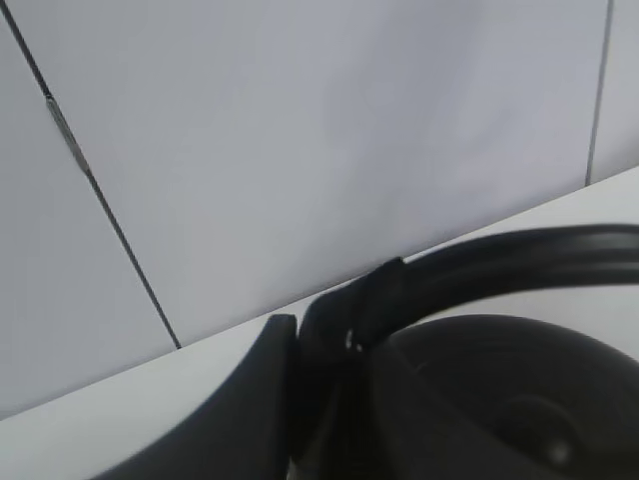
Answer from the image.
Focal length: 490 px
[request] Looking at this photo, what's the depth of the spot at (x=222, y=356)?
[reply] 0.378 meters
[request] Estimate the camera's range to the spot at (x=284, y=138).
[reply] 0.333 meters
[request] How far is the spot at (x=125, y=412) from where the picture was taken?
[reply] 0.353 meters
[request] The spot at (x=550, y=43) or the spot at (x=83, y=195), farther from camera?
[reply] the spot at (x=550, y=43)
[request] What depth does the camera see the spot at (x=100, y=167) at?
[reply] 0.295 meters
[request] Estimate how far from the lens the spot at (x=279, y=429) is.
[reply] 0.077 meters
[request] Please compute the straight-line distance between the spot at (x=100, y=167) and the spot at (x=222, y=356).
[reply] 0.169 meters
